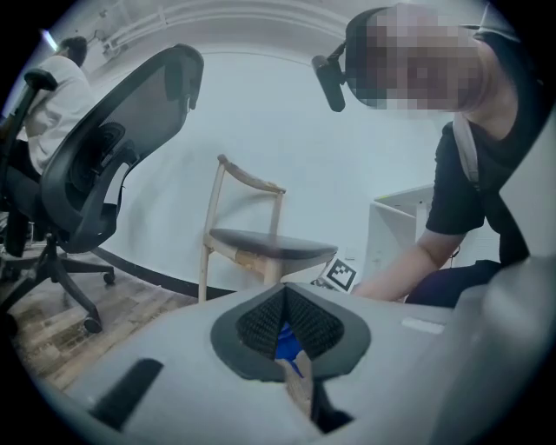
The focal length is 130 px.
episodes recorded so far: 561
**Question:** is the point at (x=327, y=201) more distant from the lens than the point at (x=225, y=278)
Return a boolean.
**Answer:** True

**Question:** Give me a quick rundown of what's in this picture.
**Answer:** A fisheye view past dark gripper fingers shows a wooden chair by a pale wall, a black mesh office chair with someone in a white top beside it on the left, and a person in a dark top with a head-mounted device leaning in on the right, near a black-and-white square marker.

**Question:** From the camera's point of view, which is nearer: the point at (x=327, y=132) or the chair seen at (x=261, y=248)?
**Answer:** The chair seen at (x=261, y=248) is nearer the lens.

**Question:** Where along the depth axis is the point at (x=317, y=156), counting from the camera? No need to be exact.
**Answer:** About 789 mm.

**Question:** Checking: how far is the point at (x=367, y=198) from my camera right now? No need to be exact.
**Answer:** Roughly 838 mm from the viewpoint.

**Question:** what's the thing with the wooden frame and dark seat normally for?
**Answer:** Sitting on.

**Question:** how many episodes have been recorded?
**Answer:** 561 episodes have been recorded so far.

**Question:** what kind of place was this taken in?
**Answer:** It's an indoor room with pale walls and a wood-look floor, probably an office or lab.

